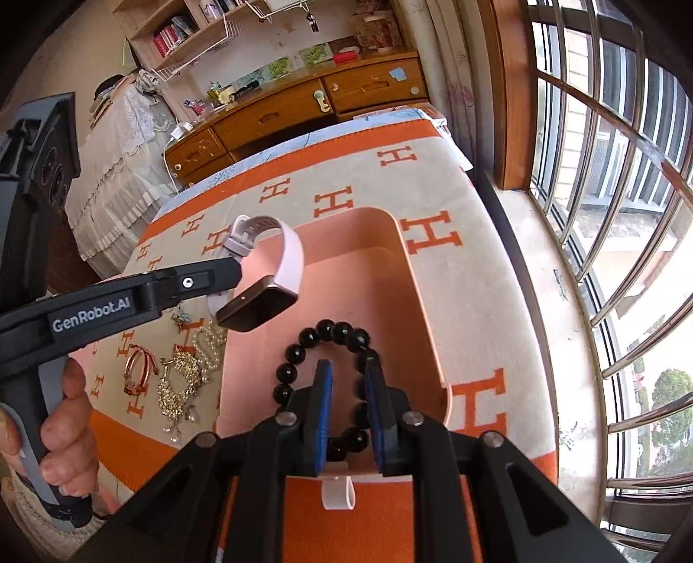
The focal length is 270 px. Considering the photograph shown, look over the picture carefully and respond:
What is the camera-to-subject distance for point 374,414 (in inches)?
3.24

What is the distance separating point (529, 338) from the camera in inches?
5.79

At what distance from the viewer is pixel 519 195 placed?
0.655 metres

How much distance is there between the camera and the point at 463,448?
0.215 ft

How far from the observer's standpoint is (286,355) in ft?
0.593

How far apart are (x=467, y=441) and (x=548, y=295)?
23.57 inches

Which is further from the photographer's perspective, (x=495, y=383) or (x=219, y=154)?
(x=219, y=154)

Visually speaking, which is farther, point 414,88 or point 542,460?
point 414,88

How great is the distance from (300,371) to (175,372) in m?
0.161

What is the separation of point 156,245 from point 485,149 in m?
0.997

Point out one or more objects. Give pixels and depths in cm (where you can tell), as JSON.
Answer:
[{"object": "gold filigree chain", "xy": [179, 381]}, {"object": "smartwatch", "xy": [264, 282], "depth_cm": 11.6}, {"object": "black bead bracelet", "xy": [328, 338]}, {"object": "pink tray", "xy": [402, 269]}]

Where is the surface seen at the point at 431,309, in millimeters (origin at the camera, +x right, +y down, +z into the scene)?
(60, 8, 183)

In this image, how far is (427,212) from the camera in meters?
0.233

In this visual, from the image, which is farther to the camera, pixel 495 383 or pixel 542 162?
pixel 542 162

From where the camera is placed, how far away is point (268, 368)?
0.629ft

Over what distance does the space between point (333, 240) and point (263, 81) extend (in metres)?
1.464

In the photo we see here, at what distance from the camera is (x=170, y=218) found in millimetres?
467

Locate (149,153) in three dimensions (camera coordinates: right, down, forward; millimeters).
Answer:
(-1014, -744, 920)
